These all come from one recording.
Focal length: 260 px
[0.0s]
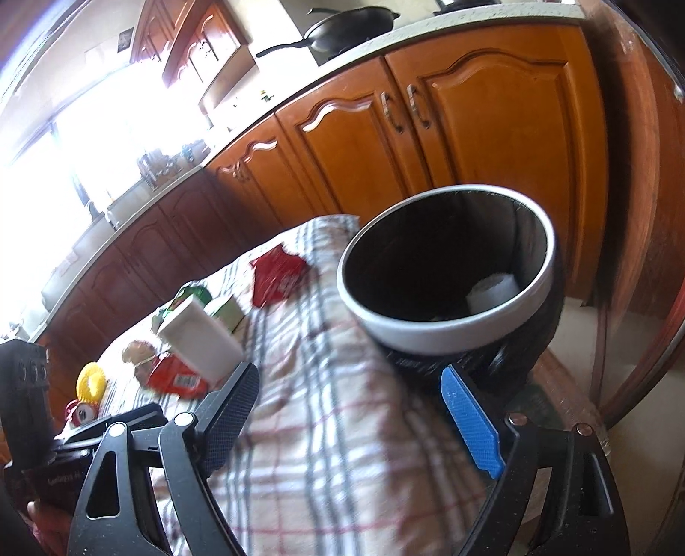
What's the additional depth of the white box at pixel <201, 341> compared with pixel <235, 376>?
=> 11.3cm farther.
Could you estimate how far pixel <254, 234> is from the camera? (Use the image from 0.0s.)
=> Its depth is about 152.6cm.
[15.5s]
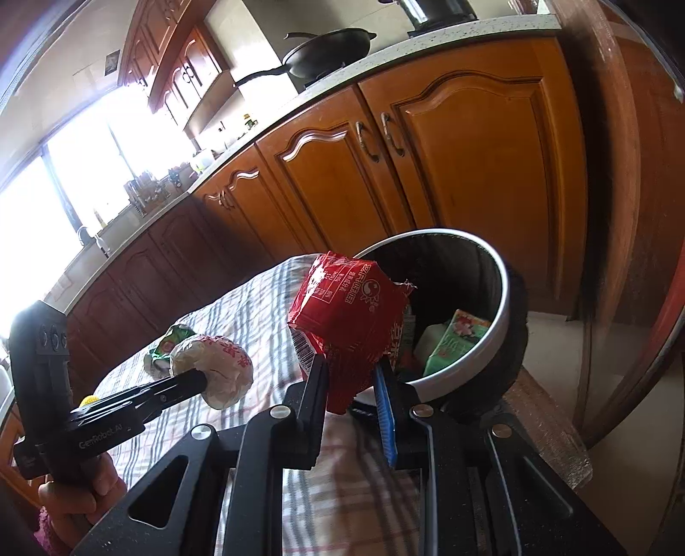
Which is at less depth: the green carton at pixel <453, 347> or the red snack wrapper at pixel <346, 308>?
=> Going with the red snack wrapper.
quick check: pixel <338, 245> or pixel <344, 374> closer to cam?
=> Pixel <344, 374> is nearer.
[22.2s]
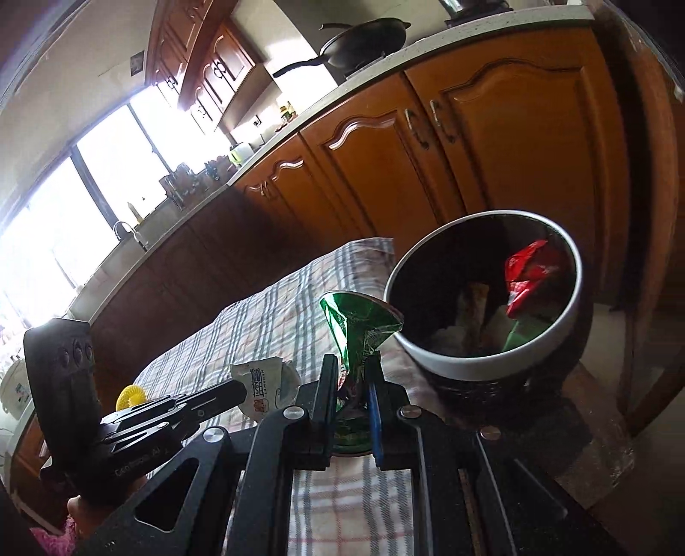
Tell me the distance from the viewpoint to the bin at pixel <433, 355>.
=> Depth: 18.7cm.
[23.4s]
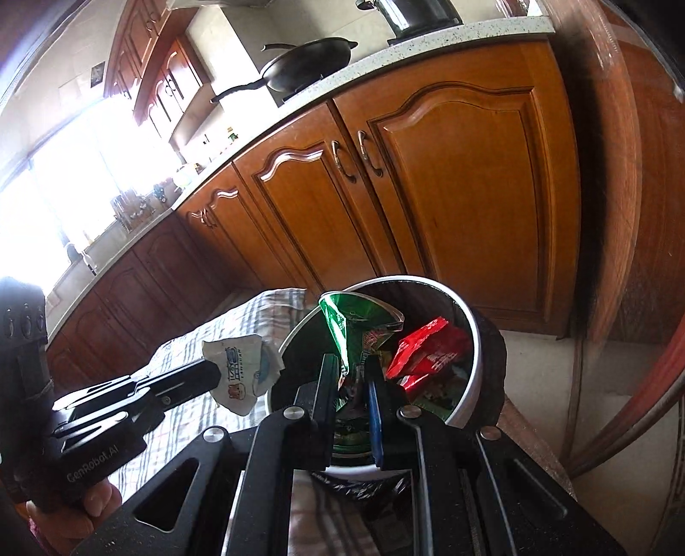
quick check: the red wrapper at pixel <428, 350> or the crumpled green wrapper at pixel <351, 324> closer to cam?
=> The crumpled green wrapper, it seems.
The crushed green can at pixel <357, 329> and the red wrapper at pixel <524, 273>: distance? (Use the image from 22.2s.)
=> About 17.6cm.
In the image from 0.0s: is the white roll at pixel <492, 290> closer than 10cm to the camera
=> nope
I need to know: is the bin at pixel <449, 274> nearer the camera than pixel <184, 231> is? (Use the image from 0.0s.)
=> yep
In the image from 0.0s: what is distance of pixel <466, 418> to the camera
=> Around 8.4cm.
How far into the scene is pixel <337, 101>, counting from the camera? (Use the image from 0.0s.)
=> Its depth is about 57.1cm.
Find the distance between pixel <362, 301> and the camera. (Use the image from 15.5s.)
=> Somewhere near 11.6cm.
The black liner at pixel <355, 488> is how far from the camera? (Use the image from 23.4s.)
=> Around 16.0cm.
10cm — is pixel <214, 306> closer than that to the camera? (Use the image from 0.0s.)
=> nope
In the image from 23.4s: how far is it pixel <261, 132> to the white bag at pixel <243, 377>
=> ~65.8cm
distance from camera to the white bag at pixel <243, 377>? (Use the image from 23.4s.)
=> Its depth is about 15.1cm.
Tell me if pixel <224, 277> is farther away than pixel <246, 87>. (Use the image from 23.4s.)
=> yep
